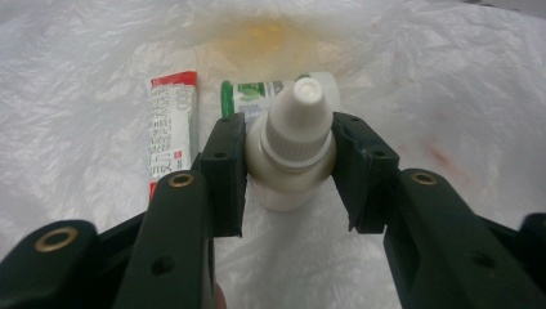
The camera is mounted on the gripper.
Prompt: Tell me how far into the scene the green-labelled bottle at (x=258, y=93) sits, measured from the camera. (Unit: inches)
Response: 6.4

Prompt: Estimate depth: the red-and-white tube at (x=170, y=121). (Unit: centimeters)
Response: 15.2

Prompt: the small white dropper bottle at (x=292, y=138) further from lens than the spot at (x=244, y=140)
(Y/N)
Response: N.

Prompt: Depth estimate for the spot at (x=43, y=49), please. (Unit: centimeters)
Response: 19.0

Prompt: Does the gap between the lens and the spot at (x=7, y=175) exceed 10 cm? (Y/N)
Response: Y.

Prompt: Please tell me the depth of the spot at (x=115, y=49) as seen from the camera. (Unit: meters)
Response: 0.193

